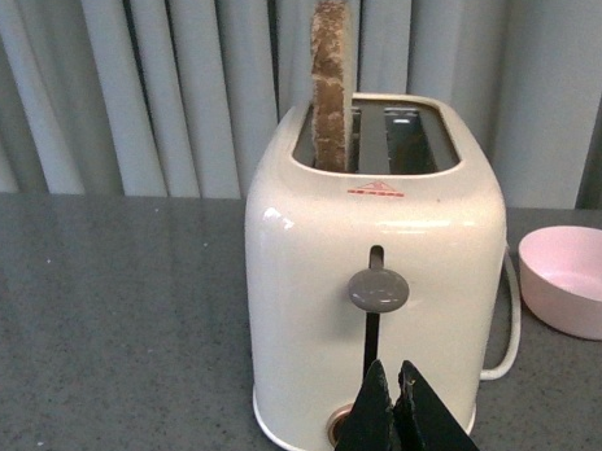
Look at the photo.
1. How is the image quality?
Slightly soft, with even indoor lighting
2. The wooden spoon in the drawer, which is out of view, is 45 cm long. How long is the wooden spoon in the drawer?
45 cm
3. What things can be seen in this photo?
A toaster with a slice of bread, a pink bowl, a grey speckled countertop, a pale curtain and the dark tips of a gripper are in view.
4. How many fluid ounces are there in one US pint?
There are 16 US fluid ounces in one US pint.
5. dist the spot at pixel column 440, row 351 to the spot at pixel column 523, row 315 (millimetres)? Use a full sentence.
The vector from the spot at pixel column 440, row 351 to the spot at pixel column 523, row 315 has a length of 201 millimetres.
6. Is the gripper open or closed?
Closed or nearly closed
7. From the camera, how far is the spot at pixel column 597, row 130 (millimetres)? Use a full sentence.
Relative to the camera, the spot at pixel column 597, row 130 sits at a depth of 564 millimetres.
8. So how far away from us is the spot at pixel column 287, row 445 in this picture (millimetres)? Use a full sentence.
The spot at pixel column 287, row 445 appears at a camera distance of 267 millimetres.
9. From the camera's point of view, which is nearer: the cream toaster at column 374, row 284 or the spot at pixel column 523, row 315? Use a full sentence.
Comparing the cream toaster at column 374, row 284 and the spot at pixel column 523, row 315, the smaller distance from the camera belongs to the cream toaster at column 374, row 284.
